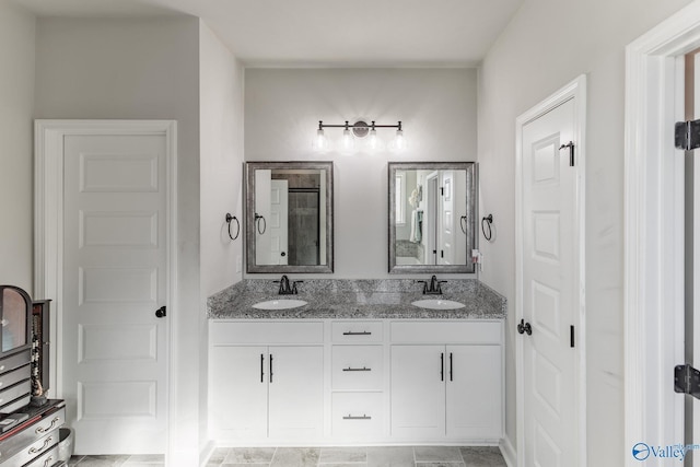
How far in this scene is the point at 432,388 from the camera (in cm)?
255

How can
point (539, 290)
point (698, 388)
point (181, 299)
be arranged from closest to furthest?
point (698, 388), point (539, 290), point (181, 299)

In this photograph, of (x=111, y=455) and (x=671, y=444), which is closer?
(x=671, y=444)

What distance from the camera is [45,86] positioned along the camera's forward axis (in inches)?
94.1

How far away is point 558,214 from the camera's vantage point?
179 cm

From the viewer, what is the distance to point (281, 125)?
3154 millimetres

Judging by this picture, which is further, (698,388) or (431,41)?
(431,41)

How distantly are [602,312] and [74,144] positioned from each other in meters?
2.86

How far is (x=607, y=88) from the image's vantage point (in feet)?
4.65

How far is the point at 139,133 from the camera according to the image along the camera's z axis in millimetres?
2404

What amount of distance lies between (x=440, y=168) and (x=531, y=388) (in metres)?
1.69

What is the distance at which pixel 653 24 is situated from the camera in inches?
46.7

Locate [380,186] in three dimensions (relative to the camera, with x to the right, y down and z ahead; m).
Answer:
(0.24, -0.37, 3.17)

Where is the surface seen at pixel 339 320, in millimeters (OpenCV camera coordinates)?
(-66, 557, 2568)

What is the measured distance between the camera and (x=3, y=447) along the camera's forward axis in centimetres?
176

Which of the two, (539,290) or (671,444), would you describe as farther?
(539,290)

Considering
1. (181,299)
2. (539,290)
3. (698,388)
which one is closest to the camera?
(698,388)

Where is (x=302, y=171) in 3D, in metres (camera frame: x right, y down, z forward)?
(-0.37, -0.49, 3.17)

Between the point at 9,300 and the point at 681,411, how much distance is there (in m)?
2.65

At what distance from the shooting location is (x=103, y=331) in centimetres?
245

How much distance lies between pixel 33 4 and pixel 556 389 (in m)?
3.39

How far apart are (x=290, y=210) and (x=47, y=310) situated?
165 cm

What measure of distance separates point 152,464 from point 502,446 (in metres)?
2.12
